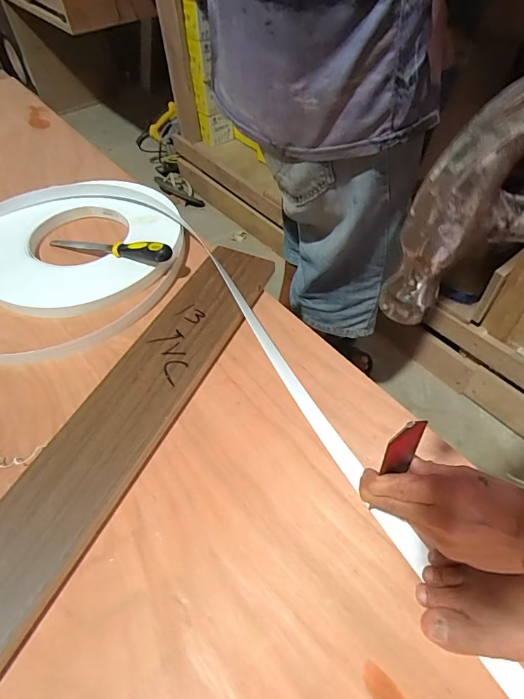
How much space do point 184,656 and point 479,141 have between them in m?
0.414

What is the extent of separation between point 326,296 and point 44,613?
564 mm

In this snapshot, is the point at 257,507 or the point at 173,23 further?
the point at 173,23

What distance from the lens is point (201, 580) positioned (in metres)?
0.386

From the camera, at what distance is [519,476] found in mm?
886

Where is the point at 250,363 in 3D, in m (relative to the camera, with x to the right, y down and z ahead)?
(-0.015, 0.019, 0.540)

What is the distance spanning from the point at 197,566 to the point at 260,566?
2.38 inches

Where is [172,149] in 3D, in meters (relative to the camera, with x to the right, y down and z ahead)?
(-0.348, -0.776, 1.621)

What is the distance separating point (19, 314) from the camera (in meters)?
0.594

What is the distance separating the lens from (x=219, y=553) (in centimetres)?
40.1

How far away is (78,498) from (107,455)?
0.050 m

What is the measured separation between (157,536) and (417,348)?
2.825ft

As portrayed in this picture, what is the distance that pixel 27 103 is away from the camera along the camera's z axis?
105.7cm

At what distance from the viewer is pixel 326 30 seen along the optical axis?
0.389 m

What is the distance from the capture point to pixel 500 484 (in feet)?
1.101

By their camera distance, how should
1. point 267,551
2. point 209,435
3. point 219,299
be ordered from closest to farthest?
point 267,551 < point 209,435 < point 219,299

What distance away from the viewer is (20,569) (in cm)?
38.0

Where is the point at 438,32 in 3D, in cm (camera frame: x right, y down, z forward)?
(17.5, -31.5, 41.4)

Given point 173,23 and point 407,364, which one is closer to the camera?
point 407,364

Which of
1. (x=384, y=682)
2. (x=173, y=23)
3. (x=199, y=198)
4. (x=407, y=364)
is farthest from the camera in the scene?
(x=199, y=198)

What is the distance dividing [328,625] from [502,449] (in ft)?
2.400

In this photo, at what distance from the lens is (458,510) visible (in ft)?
1.043
